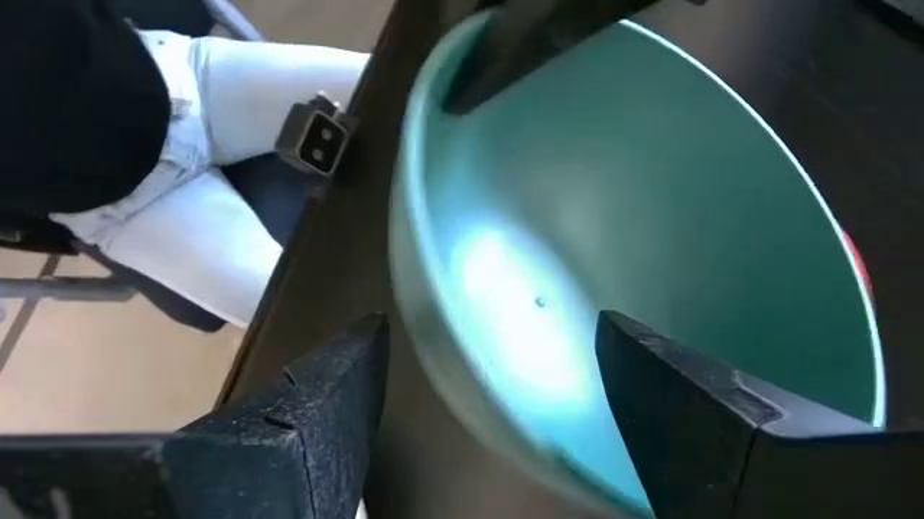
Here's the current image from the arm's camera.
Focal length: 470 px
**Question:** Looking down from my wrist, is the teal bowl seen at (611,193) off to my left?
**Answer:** No.

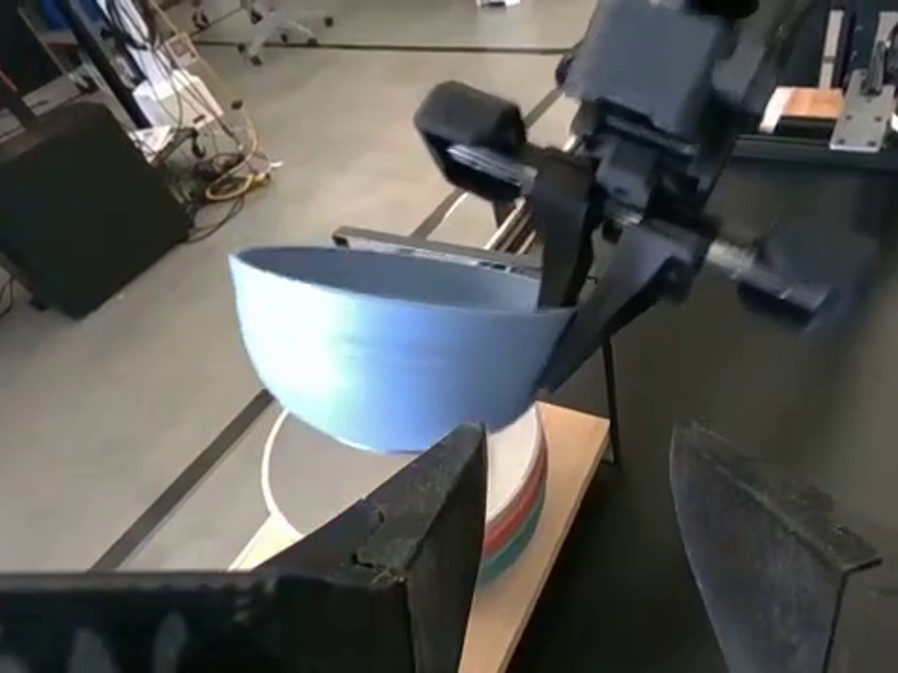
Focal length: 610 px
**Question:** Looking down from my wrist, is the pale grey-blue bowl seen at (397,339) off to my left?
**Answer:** Yes.

